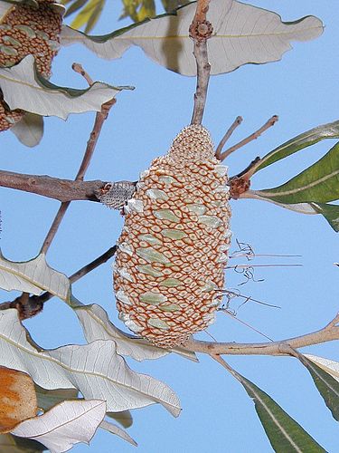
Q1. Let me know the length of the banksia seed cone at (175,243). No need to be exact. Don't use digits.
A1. four inches

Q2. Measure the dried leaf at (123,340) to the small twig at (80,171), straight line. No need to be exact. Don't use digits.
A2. five inches

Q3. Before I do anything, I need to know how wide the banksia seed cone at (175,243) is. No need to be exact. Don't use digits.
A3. two inches

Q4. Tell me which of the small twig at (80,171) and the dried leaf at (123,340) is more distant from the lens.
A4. the small twig

